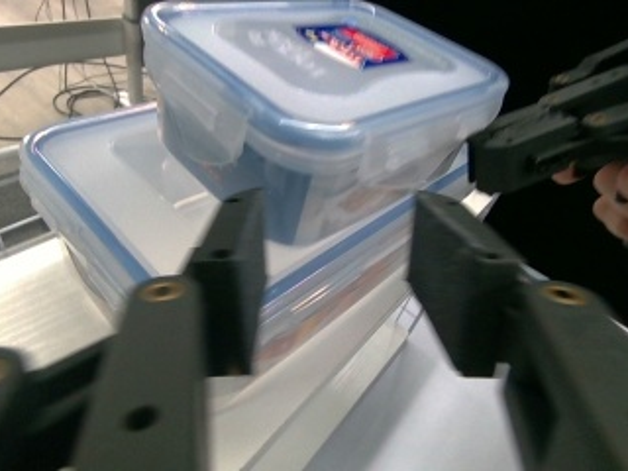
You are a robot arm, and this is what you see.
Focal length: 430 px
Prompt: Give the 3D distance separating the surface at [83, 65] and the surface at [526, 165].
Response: about 254.2 centimetres

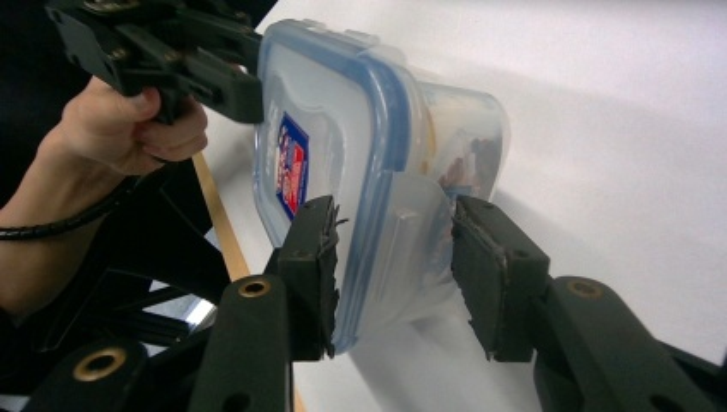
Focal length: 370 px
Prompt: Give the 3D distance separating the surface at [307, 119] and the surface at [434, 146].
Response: about 5.9 centimetres

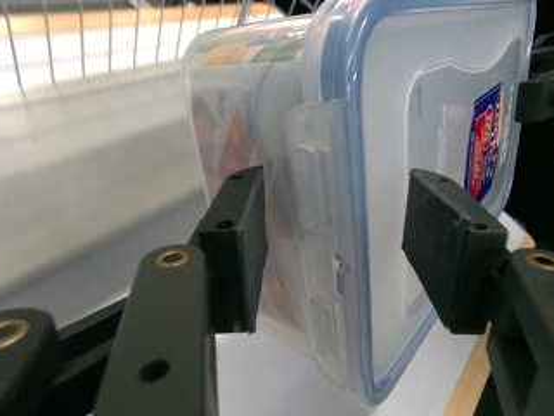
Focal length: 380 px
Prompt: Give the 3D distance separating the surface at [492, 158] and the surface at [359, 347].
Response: about 14.8 centimetres

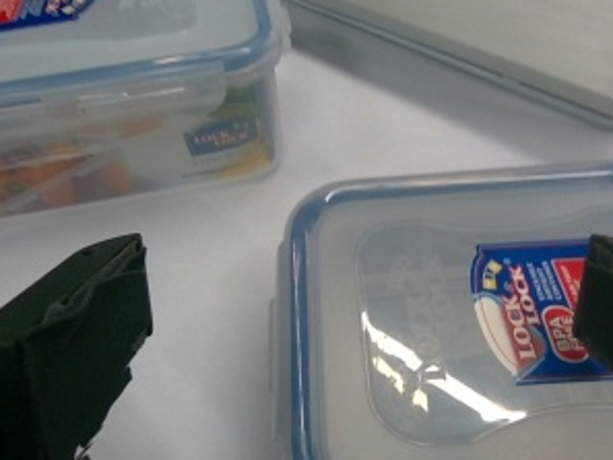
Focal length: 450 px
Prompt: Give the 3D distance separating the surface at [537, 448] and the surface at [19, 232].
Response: about 22.2 centimetres

